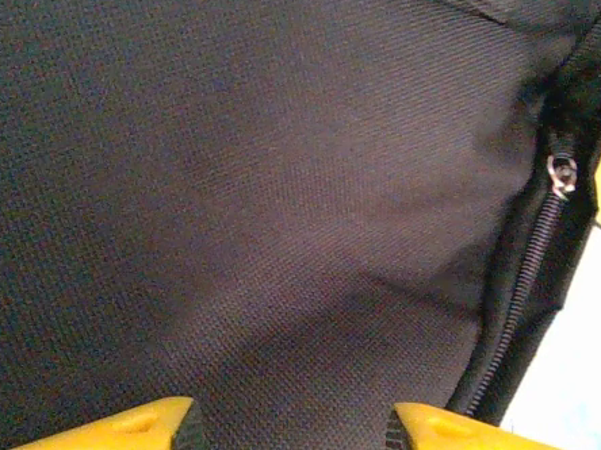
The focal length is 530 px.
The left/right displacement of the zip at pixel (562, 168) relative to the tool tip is 10.1 centimetres to the right.
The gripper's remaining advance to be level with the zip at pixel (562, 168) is 12.2 centimetres.
